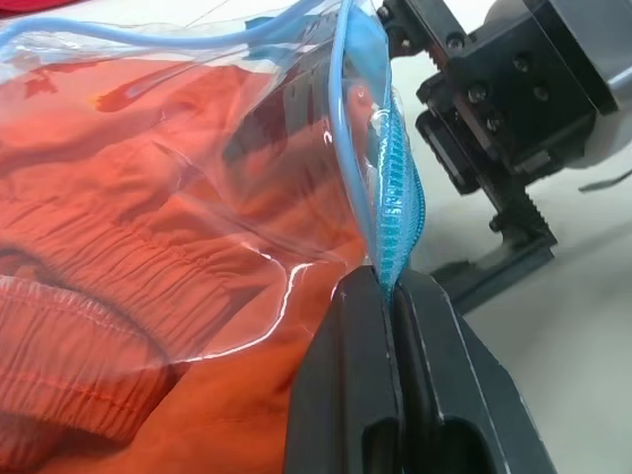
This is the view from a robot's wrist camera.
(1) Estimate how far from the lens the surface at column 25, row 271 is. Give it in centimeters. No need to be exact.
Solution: 13 cm
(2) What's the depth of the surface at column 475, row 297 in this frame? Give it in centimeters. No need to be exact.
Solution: 14 cm
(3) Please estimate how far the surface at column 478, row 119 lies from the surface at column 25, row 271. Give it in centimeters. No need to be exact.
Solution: 14 cm
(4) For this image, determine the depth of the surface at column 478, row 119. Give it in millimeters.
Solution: 131 mm
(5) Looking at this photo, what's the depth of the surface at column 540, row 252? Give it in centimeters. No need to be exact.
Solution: 15 cm
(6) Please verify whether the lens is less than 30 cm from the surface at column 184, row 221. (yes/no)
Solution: Yes
